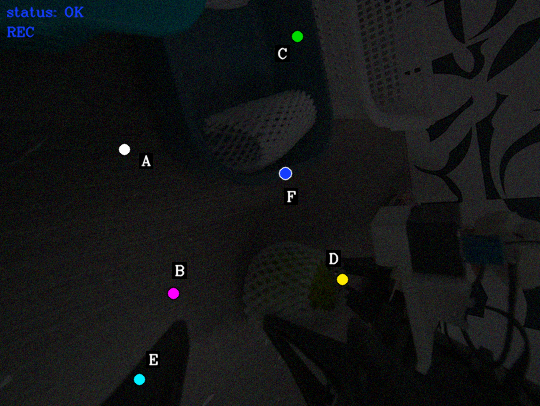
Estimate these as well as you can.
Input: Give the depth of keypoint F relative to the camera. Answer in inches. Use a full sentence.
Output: From where the picture was taken, keypoint F is about 7.7 inches away.
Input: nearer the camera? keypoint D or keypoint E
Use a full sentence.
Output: In the depth comparison of keypoint D and keypoint E, the closer one is keypoint E.
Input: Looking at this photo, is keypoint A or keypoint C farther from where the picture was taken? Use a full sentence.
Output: Seen from the camera, of keypoint A and keypoint C the further one is keypoint C.
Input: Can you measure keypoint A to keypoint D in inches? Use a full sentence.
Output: The actual distance between keypoint A and keypoint D is close to 8.2 inches.
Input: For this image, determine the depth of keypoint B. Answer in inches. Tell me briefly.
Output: The depth of keypoint B is 7.5 inches.
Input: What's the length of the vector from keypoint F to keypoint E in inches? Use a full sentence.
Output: In the real scene, keypoint F and keypoint E are separated by 6.1 inches, point to point.
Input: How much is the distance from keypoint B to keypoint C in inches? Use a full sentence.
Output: Keypoint B and keypoint C sit about 9.8 inches from each other.
